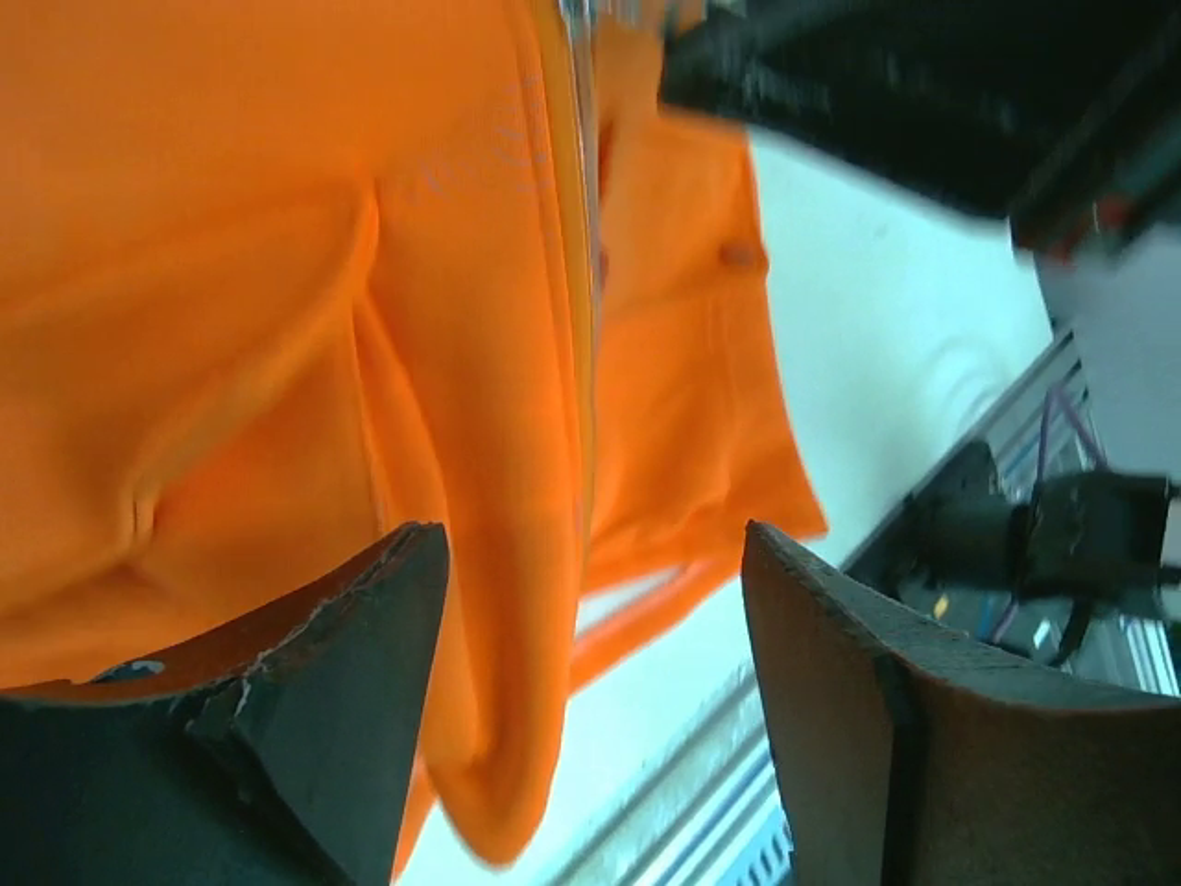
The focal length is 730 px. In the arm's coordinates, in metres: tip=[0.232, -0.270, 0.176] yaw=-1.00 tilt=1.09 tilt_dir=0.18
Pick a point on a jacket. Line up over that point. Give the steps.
Jacket: pixel (499, 611)
Spot straight below the gripper: (482, 532)
Gap right in the picture ≈ 0.010 m
Gap up in the picture ≈ -0.022 m
Picture right, in the arm's axes = (cos(yaw), sin(yaw)) = (cos(-1.00), sin(-1.00)) = (0.540, -0.841)
Picture up, in the arm's axes = (-sin(yaw), cos(yaw)) = (0.841, 0.540)
Move = gap right · picture right + gap up · picture up = 0.010 · (0.540, -0.841) + (-0.022) · (0.841, 0.540) = (-0.013, -0.020) m
New position = tip + move = (0.232, -0.270) + (-0.013, -0.020) = (0.219, -0.290) m
Length of the move = √((-0.013)² + (-0.020)²) = 0.024 m
Already lined up (within 0.02 m)? 0.024 ≥ 0.02, so no
